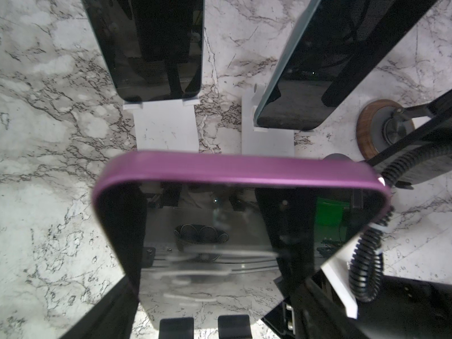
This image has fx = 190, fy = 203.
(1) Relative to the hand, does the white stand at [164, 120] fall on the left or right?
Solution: left
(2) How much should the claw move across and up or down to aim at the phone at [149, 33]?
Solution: 4.0 centimeters to the left / 10.8 centimeters up
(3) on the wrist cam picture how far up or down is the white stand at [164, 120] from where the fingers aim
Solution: 4.3 centimeters up
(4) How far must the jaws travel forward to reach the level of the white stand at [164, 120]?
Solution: ~14.2 centimeters
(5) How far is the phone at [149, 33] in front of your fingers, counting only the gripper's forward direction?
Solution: ~8.6 centimeters
